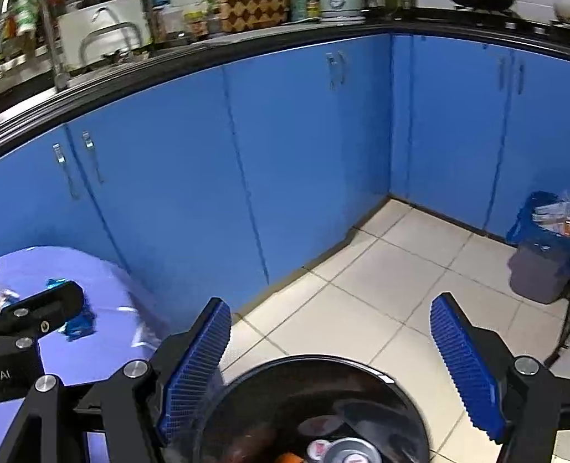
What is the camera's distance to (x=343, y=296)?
3.547 ft

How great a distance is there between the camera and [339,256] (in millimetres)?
1238

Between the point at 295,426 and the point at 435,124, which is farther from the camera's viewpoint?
the point at 435,124

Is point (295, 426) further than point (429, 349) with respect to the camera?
No

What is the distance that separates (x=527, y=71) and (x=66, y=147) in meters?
1.190

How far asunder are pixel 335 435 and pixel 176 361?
1.587 ft

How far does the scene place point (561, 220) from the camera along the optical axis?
2.438 feet

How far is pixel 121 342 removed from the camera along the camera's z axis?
0.982 feet

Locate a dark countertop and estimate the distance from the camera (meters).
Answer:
(524,29), 0.789 meters

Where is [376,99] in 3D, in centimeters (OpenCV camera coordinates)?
(31.9, -46.7, 111.4)

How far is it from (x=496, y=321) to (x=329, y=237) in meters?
0.640

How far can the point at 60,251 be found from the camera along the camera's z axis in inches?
17.25

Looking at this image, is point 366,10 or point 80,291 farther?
point 366,10

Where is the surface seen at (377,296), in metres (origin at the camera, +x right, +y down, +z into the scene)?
(0.293, 0.212, 1.055)

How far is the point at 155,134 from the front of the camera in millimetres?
651

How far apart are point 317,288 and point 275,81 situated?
26.28 inches

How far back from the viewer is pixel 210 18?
3.371 ft

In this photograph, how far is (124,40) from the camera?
0.867 metres
